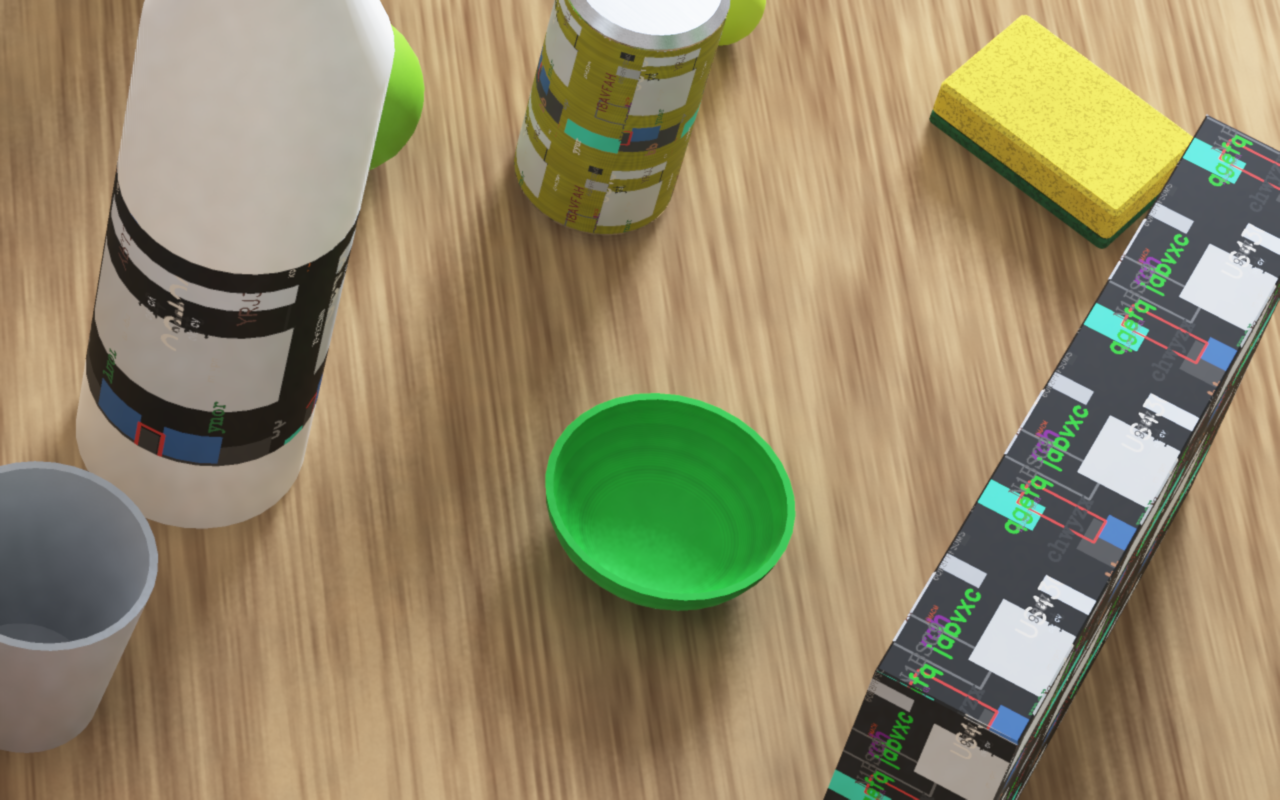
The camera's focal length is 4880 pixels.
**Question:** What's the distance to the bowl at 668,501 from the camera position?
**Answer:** 1.88 meters

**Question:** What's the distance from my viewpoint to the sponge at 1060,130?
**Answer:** 2.01 meters

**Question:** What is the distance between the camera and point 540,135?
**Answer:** 1.93 meters

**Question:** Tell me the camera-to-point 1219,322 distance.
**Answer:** 1.73 meters

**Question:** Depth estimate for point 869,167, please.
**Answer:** 2.01 meters

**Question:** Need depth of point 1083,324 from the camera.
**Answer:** 1.72 meters

